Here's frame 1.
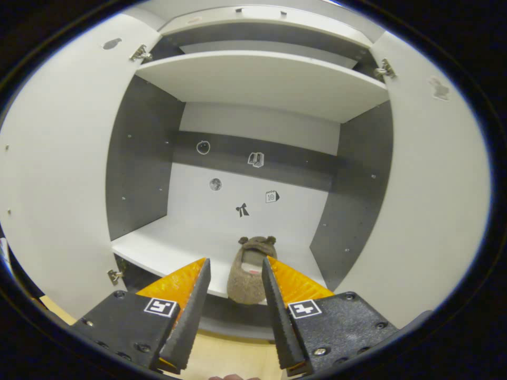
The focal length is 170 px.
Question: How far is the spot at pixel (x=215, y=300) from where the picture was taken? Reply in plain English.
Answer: Estimated at 37.8 cm.

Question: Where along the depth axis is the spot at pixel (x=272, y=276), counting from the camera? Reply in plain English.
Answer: Around 10.6 cm.

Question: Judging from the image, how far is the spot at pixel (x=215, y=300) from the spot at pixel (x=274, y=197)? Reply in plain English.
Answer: Straight line: 38.2 cm.

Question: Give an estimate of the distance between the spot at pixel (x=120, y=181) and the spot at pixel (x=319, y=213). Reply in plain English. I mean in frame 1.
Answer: Just about 52.3 cm.

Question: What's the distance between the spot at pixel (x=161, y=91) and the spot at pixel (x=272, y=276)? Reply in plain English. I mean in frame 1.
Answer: The distance is about 47.8 cm.

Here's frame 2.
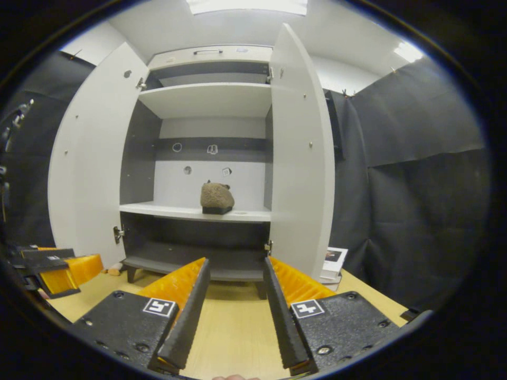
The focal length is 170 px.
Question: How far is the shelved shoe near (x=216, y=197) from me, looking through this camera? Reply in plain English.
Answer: Close to 38.4 cm.

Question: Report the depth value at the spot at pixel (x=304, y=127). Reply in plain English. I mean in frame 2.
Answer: Roughly 23.8 cm.

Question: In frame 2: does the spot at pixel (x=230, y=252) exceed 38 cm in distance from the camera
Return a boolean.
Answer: true

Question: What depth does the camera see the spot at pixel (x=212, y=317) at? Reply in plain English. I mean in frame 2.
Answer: Depth: 31.7 cm.

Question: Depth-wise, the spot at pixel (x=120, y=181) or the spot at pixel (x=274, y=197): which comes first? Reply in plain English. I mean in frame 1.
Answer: I'd say the spot at pixel (x=120, y=181).

